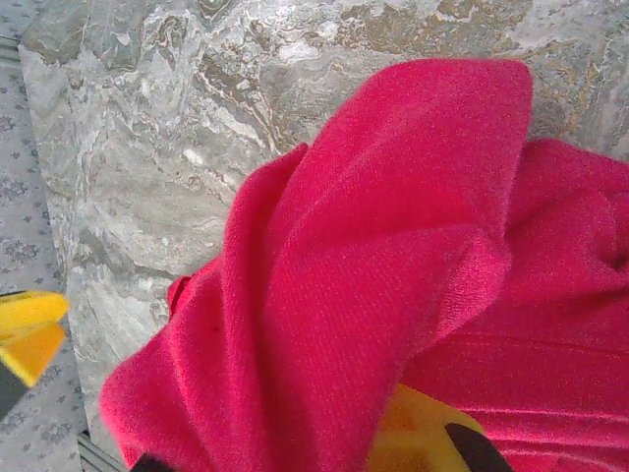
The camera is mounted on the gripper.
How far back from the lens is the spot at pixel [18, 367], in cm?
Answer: 24.0
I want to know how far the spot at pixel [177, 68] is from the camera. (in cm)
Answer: 38.1
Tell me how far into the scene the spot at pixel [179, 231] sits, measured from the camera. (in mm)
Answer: 421
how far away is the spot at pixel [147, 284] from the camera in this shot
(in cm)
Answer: 48.1
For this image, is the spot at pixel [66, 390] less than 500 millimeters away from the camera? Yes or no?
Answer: no
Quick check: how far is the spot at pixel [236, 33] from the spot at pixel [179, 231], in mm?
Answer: 209
